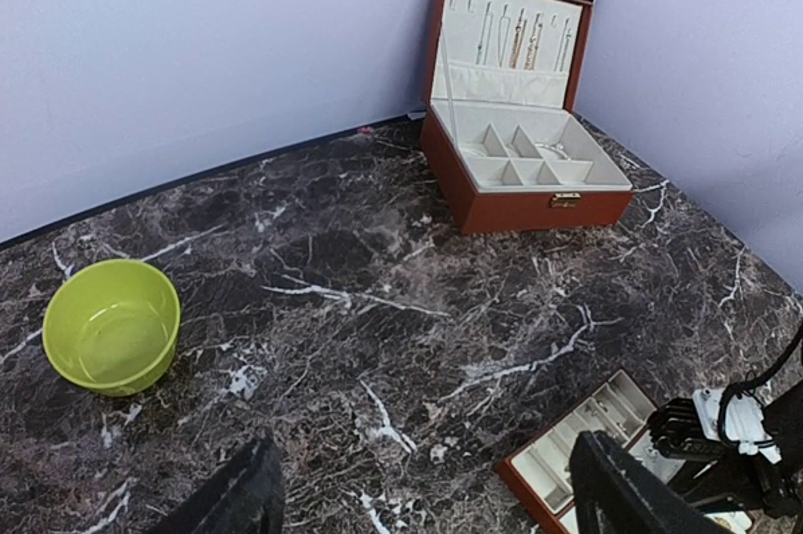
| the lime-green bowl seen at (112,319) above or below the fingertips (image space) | above |
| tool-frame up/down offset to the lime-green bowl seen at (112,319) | down: 117 mm |
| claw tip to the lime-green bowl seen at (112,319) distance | 338 mm |
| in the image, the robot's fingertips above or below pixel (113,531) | above |
